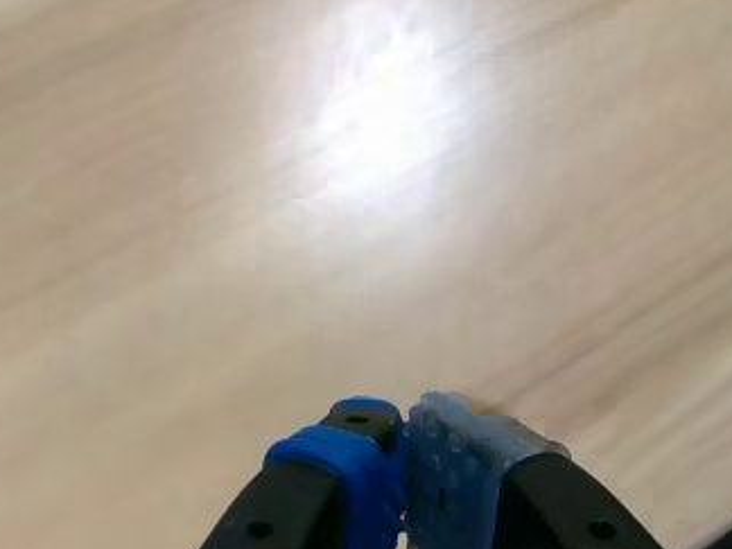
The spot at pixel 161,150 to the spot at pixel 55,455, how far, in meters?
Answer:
roughly 0.080 m
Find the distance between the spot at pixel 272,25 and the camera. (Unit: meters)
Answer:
roughly 0.241 m
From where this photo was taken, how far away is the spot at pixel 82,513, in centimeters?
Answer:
roughly 19.1 cm
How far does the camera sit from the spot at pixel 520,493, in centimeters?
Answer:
roughly 9.5 cm
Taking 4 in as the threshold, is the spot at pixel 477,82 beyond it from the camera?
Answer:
yes
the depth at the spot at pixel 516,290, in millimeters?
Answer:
roughly 219 mm
